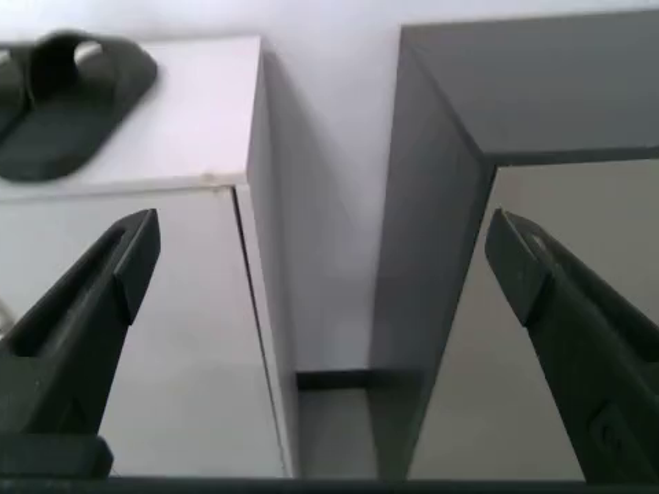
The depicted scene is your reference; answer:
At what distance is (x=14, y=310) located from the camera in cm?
35.6

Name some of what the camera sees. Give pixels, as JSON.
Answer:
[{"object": "black slippers", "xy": [15, 102]}]

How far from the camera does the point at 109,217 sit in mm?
302

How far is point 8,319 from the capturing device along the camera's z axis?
14.23 inches

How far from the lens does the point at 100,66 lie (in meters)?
0.388

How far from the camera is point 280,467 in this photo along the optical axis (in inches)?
23.14

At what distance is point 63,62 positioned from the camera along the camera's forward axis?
1.213 ft
